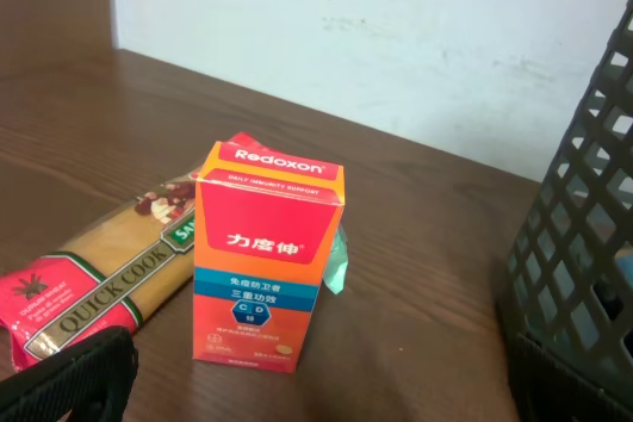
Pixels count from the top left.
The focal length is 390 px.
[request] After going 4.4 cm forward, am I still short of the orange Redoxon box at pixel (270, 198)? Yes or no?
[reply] Yes
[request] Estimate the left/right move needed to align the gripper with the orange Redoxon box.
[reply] Left: 2.3 cm
